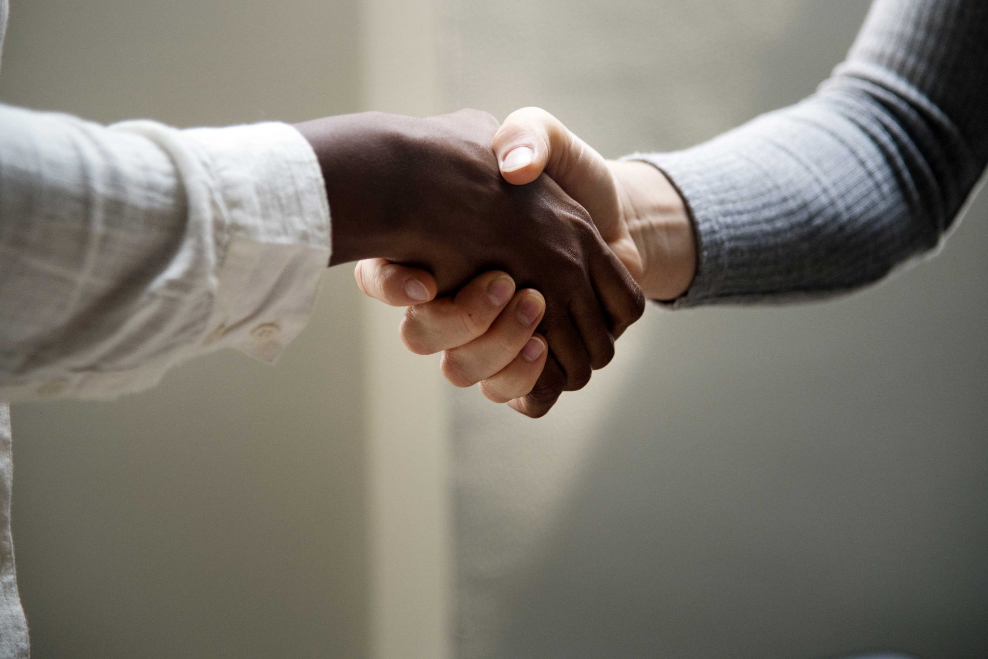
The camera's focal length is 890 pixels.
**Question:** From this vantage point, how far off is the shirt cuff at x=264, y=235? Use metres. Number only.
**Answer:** 0.357

